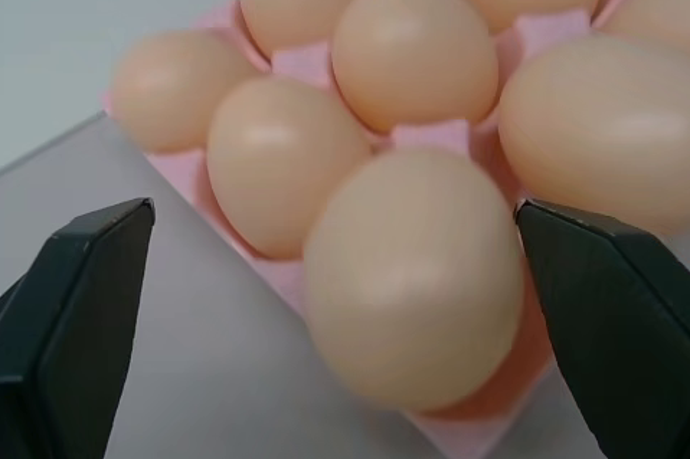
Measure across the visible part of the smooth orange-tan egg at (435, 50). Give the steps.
Physical size ≈ 4.1 cm
Endpoints: (334, 62), (493, 44)
Size in pixels = √((493 − 334)² + (62 − 44)²) = 160 px
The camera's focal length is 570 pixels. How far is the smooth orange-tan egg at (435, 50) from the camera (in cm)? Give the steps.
Distance = focal length × physical size ÷ size in pixels = 570 × 4.1 ÷ 160 = 14.6 cm
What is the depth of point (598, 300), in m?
0.08
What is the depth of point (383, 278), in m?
0.09
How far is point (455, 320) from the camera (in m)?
0.09
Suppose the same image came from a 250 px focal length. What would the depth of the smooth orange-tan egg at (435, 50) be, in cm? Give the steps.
Distance = focal length × physical size ÷ size in pixels = 250 × 4.1 ÷ 160 = 6.4 cm
